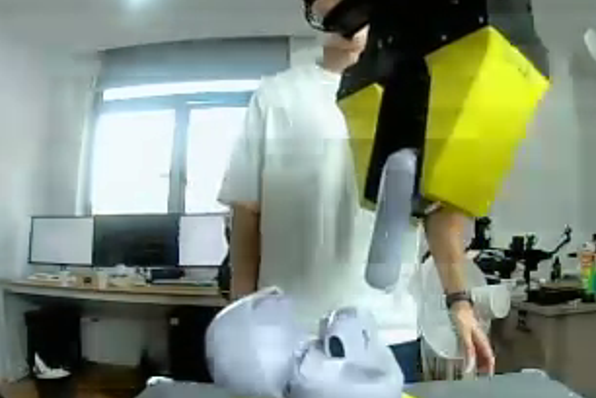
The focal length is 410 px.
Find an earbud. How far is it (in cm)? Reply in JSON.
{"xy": [392, 223], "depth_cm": 9.4}
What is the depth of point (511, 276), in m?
1.73
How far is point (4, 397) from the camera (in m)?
1.78
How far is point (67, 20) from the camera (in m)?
2.13
